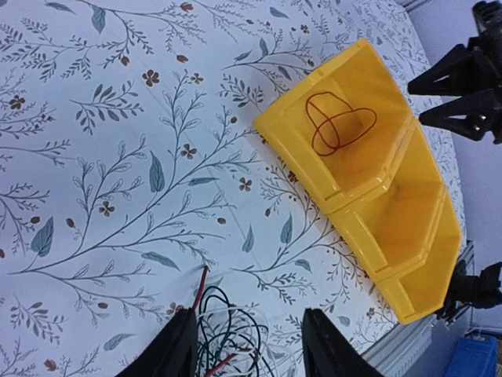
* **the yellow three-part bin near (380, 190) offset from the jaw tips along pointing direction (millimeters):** 152
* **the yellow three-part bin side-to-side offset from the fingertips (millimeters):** 128 right
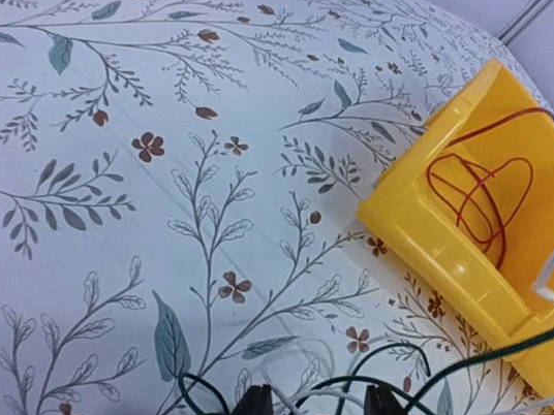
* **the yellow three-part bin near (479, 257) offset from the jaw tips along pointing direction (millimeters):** 73
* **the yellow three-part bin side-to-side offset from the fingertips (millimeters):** 77 right
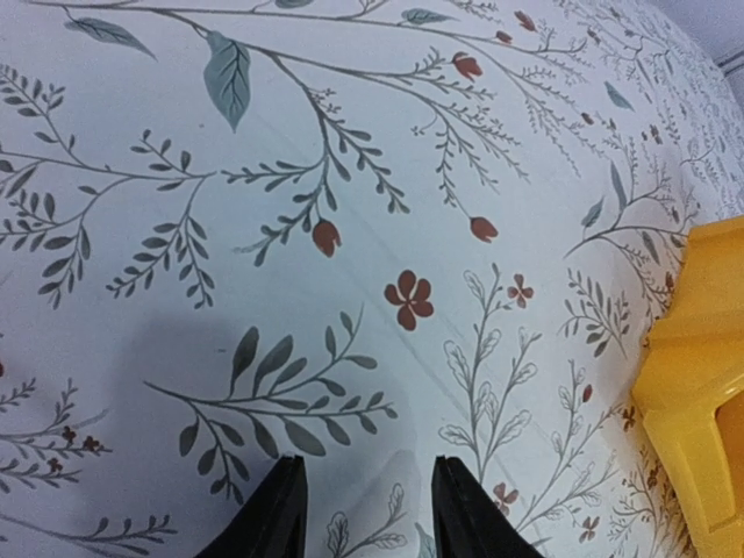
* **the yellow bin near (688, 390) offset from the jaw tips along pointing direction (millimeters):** 22
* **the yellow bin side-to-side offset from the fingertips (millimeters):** 123 right
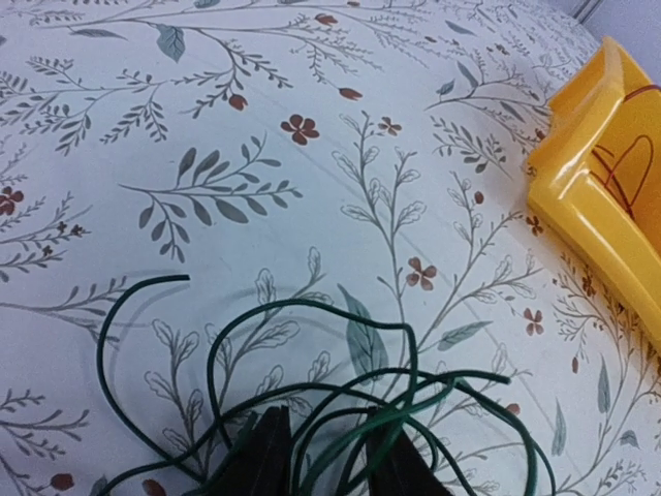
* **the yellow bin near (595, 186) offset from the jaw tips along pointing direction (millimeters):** 62
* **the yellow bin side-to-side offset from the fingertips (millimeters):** 119 right
